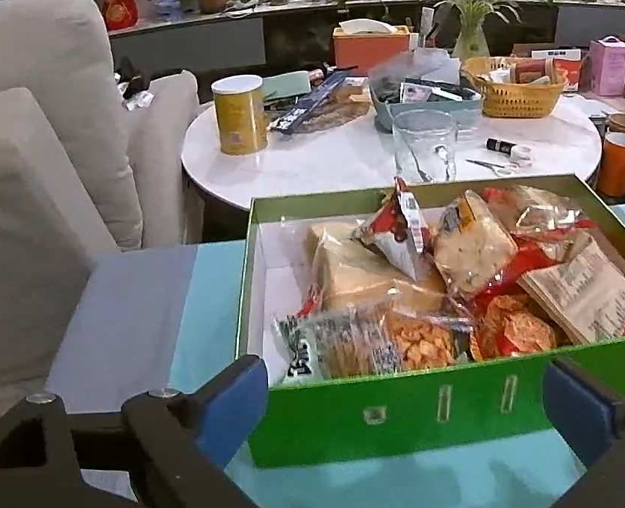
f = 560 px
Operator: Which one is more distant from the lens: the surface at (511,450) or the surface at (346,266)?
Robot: surface at (346,266)
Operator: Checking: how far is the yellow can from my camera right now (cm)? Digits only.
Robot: 89.7
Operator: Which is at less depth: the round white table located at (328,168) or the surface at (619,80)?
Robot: round white table located at (328,168)
